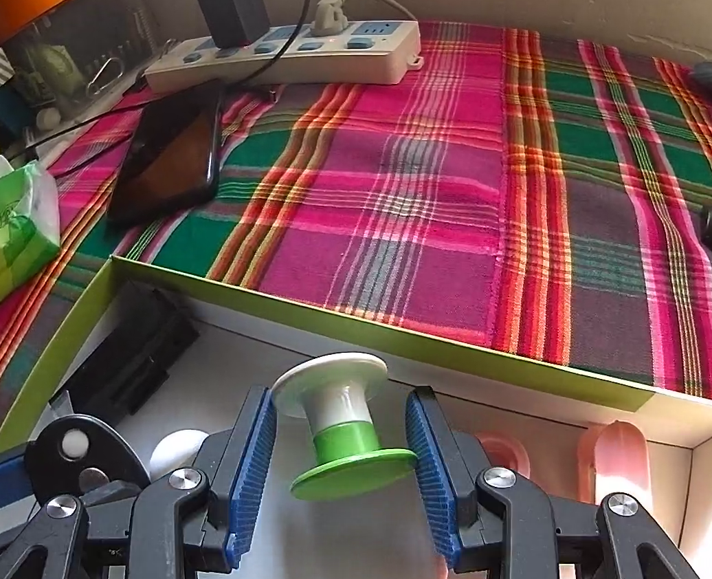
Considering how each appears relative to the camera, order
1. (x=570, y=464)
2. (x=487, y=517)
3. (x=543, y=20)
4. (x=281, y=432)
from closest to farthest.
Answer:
(x=487, y=517), (x=570, y=464), (x=281, y=432), (x=543, y=20)

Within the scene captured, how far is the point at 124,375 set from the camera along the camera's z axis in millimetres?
138

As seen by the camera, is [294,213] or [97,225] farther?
[97,225]

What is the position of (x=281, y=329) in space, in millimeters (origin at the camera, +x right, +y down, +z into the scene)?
(-26, 14, 144)

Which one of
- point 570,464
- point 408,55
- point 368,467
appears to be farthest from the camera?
point 408,55

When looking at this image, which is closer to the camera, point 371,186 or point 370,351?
point 370,351

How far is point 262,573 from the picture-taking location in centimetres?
11.1

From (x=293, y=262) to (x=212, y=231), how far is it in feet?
0.175

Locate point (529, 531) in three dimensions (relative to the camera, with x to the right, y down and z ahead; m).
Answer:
(0.032, 0.043, 0.062)

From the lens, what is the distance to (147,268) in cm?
15.2

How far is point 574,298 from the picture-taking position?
154mm

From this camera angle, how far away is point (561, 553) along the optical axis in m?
0.065

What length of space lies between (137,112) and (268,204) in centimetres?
24.0

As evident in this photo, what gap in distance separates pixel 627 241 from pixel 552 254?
0.137 ft

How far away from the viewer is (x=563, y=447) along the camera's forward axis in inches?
4.71

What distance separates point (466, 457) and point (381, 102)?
236 millimetres

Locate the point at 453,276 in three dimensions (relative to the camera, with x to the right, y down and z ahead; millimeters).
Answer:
(40, -5, 169)

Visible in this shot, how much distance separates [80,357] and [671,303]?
0.827ft

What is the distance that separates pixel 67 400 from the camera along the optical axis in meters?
0.128

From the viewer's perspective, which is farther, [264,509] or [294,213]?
[294,213]

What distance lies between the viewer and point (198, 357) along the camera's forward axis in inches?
6.36

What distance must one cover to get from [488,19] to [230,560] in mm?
456

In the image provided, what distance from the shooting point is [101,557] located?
60 mm
